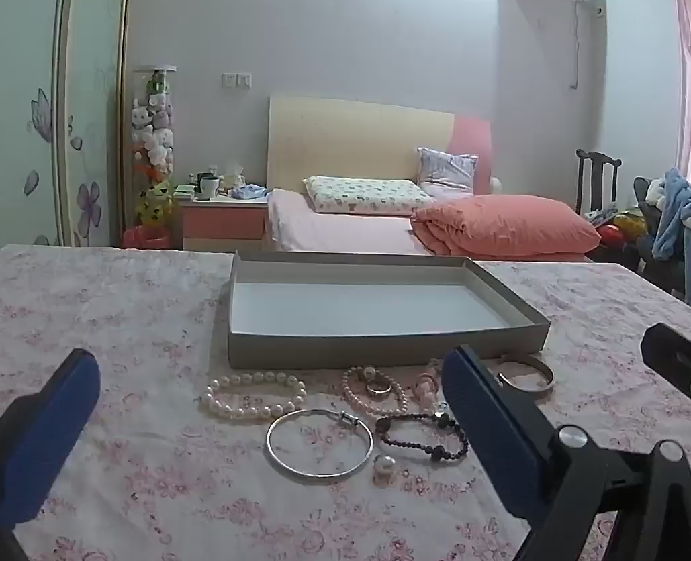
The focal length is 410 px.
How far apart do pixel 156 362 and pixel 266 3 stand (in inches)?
94.25

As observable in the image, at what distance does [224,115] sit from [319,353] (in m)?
2.211

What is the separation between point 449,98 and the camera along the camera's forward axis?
2.486 meters

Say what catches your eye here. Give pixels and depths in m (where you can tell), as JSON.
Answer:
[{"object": "thin silver bangle", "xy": [319, 446]}, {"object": "white pearl bracelet", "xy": [253, 396]}, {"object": "shallow grey box", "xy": [383, 337], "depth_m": 0.352}, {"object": "single loose pearl", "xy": [384, 466], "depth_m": 0.257}]

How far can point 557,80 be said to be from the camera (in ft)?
8.656

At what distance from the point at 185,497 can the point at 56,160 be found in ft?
5.286

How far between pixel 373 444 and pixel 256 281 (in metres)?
0.290

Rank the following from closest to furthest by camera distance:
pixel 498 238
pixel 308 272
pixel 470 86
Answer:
pixel 308 272, pixel 498 238, pixel 470 86

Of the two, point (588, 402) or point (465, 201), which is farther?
point (465, 201)

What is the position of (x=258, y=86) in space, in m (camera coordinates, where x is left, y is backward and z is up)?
(0.480, -2.175, 1.126)

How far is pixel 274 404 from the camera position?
303 millimetres

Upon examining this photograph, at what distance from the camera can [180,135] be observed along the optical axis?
2162mm

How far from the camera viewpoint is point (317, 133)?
2306mm

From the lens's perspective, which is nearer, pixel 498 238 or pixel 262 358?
pixel 262 358

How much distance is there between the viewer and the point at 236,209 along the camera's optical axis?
2.069 metres

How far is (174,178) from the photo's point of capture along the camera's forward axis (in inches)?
88.30

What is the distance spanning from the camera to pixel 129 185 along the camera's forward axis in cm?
213.7

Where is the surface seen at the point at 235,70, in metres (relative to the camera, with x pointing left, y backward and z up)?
(0.608, -2.104, 1.214)
